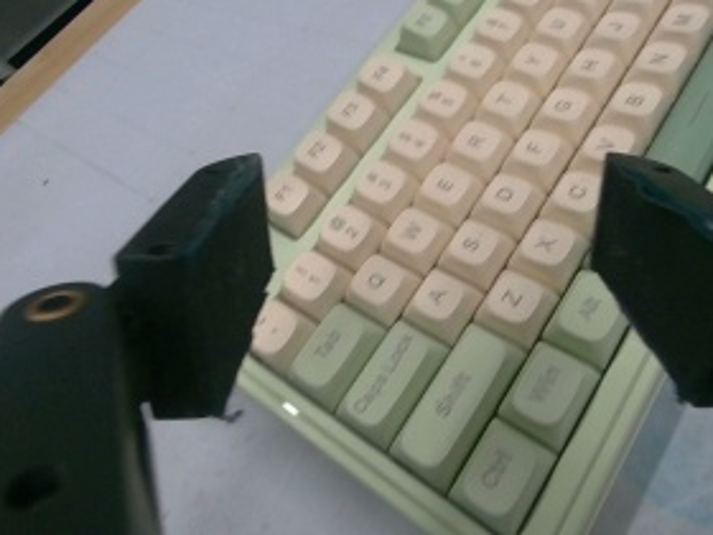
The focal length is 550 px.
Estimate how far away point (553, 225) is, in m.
0.157
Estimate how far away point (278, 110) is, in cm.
26.8
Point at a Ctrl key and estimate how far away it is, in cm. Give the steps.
Pixel: (505, 475)
Opposite edges: (469, 459), (532, 497)
Size in pixels = sqrt((532 - 469)^2 + (497 - 459)^2) = 74 px
True size ≈ 1.6 cm
Distance = focal length * true size / size in pixels = 550 * 1.6 / 74 = 11.9 cm
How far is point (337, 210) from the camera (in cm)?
17.7
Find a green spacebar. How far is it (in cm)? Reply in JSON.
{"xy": [704, 118], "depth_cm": 16.2}
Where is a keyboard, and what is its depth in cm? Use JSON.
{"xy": [597, 39], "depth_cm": 19.0}
